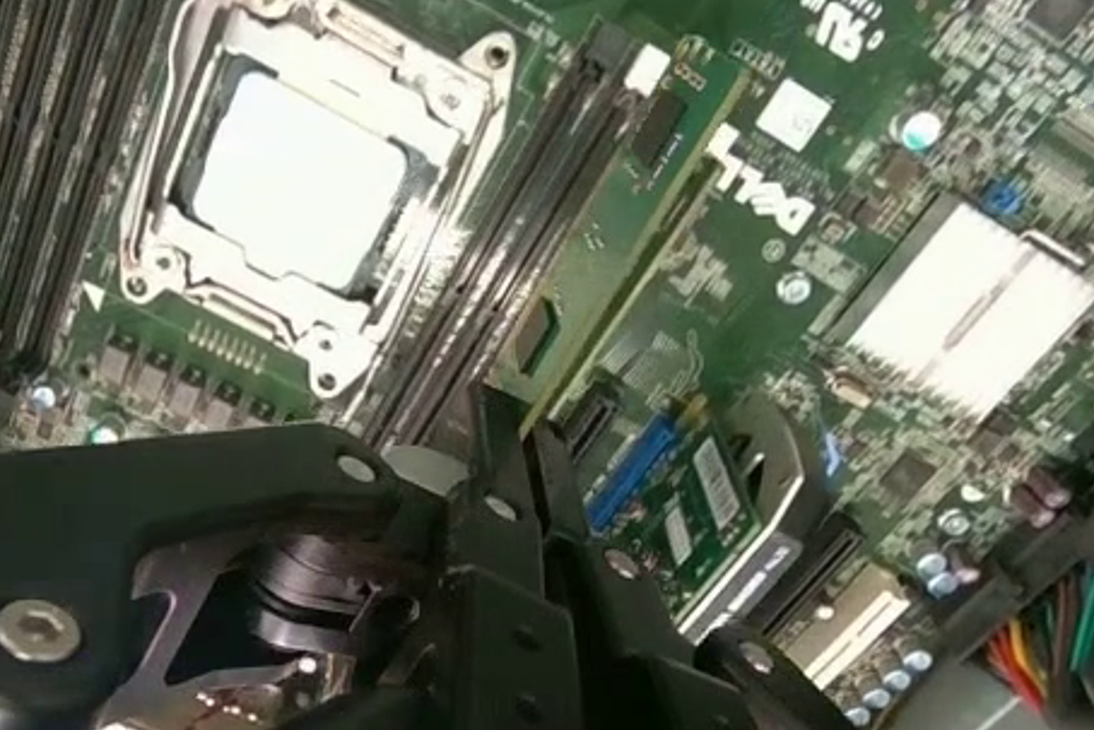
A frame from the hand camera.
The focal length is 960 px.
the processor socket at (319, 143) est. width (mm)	76
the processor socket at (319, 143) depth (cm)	22.5
